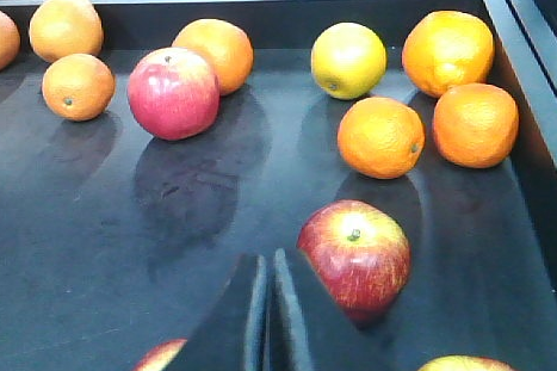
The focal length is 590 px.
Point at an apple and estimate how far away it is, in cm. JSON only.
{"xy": [354, 258], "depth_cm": 35.6}
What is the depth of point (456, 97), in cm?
52.3
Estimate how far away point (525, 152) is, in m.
0.500
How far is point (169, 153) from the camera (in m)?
0.608
